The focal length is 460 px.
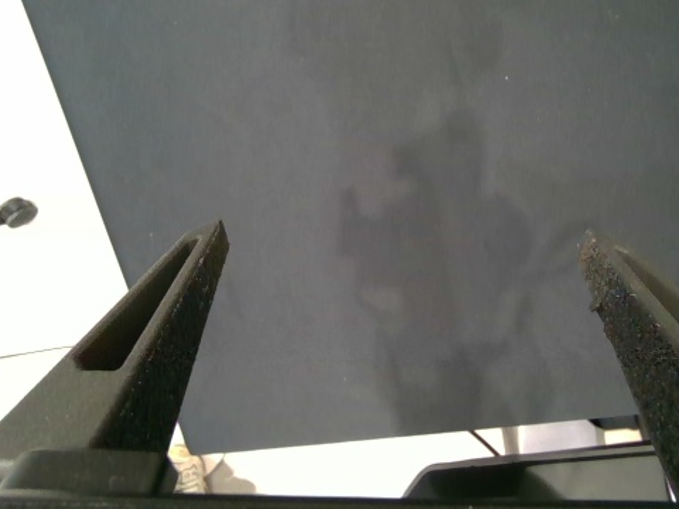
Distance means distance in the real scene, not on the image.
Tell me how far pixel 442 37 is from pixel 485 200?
0.110m

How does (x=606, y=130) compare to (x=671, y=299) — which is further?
(x=606, y=130)

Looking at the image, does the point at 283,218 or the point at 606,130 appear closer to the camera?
the point at 606,130

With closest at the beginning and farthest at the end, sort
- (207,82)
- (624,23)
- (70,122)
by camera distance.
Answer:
(624,23), (207,82), (70,122)

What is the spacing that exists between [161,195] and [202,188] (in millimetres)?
35

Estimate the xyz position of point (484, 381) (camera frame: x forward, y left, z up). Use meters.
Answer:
(0.349, -0.112, -0.098)

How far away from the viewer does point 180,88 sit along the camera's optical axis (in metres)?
0.332

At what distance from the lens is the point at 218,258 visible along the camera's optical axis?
0.388 feet

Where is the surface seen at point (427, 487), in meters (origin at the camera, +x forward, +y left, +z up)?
(0.398, -0.078, -0.205)

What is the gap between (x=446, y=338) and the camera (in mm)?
346

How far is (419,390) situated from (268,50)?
0.906 feet

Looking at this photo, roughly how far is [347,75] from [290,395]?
25.6 centimetres

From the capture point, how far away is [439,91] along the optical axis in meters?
0.297

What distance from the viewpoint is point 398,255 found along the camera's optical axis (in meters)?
0.336

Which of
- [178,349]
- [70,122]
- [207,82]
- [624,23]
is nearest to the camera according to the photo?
[178,349]

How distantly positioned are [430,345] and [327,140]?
17.2 cm

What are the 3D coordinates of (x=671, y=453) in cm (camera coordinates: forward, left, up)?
(8.3, -6.3, -3.8)

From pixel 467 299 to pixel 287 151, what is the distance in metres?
0.169

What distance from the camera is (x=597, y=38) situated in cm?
27.0

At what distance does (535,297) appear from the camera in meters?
0.323

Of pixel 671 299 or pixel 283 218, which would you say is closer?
pixel 671 299

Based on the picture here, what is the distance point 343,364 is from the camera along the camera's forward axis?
1.215 ft

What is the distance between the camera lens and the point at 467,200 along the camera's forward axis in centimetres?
31.4
